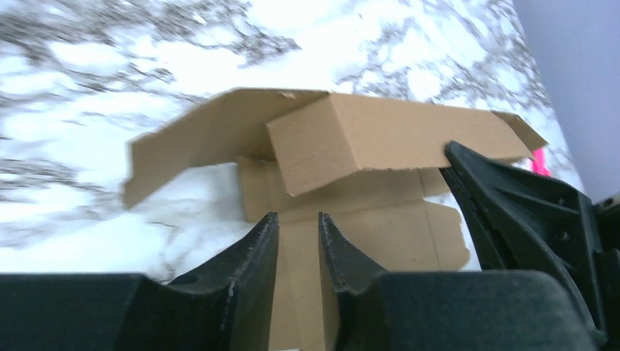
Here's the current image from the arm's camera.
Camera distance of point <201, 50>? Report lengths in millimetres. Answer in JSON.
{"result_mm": 235}

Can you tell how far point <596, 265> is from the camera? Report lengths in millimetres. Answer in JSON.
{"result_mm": 153}

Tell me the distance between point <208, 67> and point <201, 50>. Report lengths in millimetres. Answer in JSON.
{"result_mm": 14}

